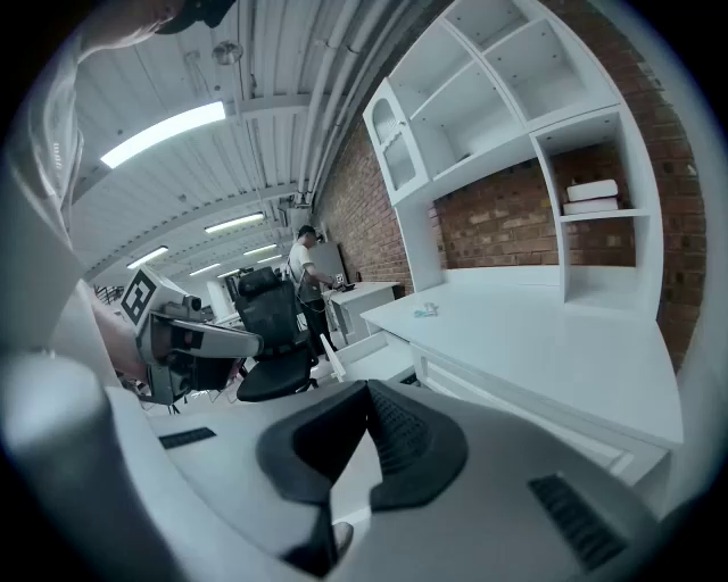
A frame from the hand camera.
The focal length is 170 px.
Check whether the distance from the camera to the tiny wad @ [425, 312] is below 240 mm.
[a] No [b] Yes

a

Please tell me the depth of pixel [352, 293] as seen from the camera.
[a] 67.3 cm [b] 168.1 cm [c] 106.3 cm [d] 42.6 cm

b

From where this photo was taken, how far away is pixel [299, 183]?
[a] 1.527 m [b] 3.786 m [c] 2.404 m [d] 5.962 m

c

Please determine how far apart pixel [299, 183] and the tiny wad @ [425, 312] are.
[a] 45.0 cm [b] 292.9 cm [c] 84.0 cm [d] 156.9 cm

b

